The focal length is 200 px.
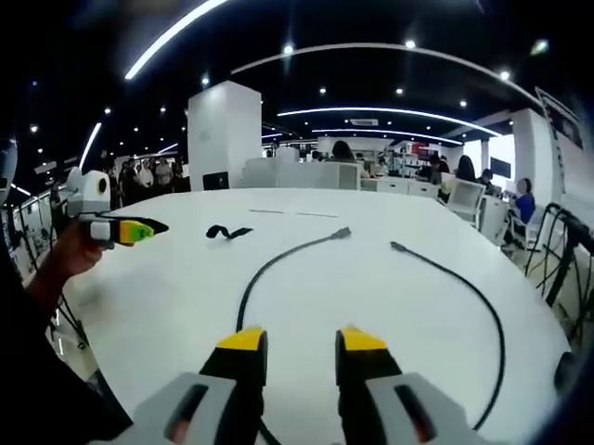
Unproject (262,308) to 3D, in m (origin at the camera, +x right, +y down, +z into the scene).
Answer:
(-0.040, 0.081, 0.199)

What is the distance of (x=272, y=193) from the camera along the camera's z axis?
103.2cm

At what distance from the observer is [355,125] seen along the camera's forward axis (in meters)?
5.490

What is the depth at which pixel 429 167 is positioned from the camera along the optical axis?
8.921 feet

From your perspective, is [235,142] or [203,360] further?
[235,142]

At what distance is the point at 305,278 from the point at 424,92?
491.4cm

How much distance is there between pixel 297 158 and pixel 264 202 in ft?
6.827

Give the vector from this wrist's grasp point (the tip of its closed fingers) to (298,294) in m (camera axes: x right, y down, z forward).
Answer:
(-0.012, 0.016, 0.096)

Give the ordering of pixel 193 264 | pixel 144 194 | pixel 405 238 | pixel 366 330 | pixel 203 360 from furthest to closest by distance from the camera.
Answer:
pixel 144 194
pixel 405 238
pixel 193 264
pixel 366 330
pixel 203 360

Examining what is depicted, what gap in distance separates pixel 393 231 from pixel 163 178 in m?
6.112

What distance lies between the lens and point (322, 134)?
5.820 metres

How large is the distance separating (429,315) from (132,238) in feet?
1.162

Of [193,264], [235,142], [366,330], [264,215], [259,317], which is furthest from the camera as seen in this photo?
[235,142]

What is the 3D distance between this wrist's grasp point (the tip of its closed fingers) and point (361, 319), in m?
0.078

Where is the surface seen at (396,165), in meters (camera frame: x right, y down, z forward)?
(3.147, -2.226, 5.443)

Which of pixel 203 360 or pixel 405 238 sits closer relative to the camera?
pixel 203 360

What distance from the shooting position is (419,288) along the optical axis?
21.1cm

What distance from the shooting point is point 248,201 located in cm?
81.4

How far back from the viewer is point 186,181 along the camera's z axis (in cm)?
453.1

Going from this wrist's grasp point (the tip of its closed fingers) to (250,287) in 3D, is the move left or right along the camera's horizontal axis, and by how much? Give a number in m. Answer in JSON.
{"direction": "left", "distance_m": 0.072}

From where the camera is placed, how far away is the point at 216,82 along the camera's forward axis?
2275 millimetres

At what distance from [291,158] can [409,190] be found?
1607mm

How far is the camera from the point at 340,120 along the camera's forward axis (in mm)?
5443

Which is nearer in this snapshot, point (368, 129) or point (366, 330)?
point (366, 330)

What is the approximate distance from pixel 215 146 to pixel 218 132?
0.782ft

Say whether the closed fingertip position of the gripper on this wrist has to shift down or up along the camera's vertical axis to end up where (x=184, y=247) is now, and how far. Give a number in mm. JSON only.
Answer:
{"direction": "up", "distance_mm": 26}

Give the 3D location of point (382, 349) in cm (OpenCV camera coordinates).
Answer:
(4.1, 5.7, 7.8)
